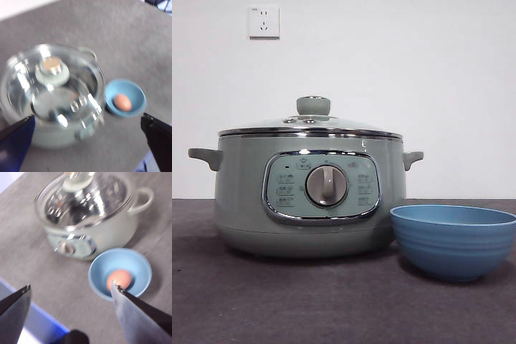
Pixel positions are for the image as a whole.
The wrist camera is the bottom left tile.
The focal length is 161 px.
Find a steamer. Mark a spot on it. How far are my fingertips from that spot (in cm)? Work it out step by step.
Where the fingertips would meet: pixel (72, 288), depth ~ 13.4 cm
Steamer: pixel (98, 233), depth ~ 33.0 cm
Ahead = object depth - fingertip depth = 33.0 - 13.4 = 19.6 cm
Right of the fingertips ~ 5.3 cm
Down from the fingertips ~ -7.6 cm
Distance = sqrt(ahead**2 + right**2 + down**2) = sqrt(19.6**2 + 5.3**2 + (-7.6)**2) = 21.7 cm
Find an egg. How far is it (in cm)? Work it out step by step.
Location: (119, 278)
Edges: (107, 281), (131, 278)
Size in the image = sqrt((131 - 107)**2 + (281 - 278)**2) = 24 px
True size ~ 5.2 cm
Depth = focal length * true size / size in the image = 161 * 5.2 / 24 = 34.9 cm
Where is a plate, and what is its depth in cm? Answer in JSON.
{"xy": [134, 263], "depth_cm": 35.7}
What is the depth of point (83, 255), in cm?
37.7
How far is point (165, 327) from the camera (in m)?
0.072
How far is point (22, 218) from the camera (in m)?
0.650
